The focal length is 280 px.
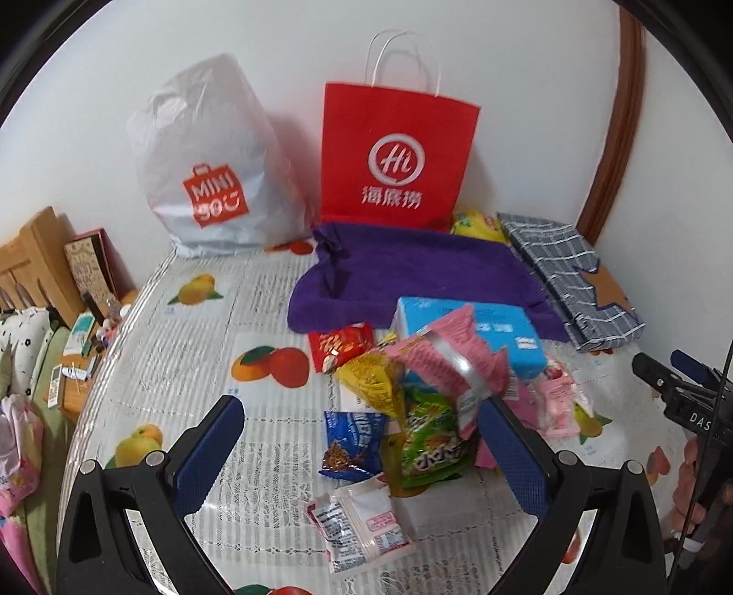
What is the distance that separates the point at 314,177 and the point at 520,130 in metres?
0.443

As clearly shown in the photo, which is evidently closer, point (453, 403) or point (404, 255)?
point (453, 403)

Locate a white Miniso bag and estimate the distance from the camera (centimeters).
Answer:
[211,165], 30.2 centimeters

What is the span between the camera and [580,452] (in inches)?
8.32

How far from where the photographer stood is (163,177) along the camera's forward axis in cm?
30.1

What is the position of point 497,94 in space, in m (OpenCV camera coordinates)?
(0.265, -0.435, 0.369)

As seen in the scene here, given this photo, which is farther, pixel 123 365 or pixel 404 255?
pixel 404 255

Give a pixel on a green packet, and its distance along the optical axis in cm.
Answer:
(431, 446), 20.0 cm

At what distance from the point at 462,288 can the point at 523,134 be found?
394mm

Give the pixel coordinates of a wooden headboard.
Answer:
[28,270]

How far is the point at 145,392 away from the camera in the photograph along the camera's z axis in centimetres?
23.0

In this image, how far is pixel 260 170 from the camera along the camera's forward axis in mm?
329

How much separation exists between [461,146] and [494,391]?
1.196 feet

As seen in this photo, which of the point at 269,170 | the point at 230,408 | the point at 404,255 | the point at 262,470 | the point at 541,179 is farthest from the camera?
the point at 541,179

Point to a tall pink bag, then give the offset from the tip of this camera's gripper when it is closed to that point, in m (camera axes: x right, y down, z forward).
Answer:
(451, 362), offset (0.064, -0.004, 0.059)

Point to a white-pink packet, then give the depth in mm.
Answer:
(362, 527), 157 mm

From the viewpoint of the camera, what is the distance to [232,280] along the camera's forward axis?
370 millimetres

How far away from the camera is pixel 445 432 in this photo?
19.6cm

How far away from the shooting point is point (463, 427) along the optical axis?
187 mm

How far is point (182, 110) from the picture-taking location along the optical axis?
0.216m

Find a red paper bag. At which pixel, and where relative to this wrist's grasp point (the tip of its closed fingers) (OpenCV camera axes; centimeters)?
(394, 156), offset (5.0, -28.0, 24.3)

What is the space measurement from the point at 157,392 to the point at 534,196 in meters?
0.790

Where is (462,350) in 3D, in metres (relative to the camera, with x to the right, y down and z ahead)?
(0.071, 0.023, 0.188)
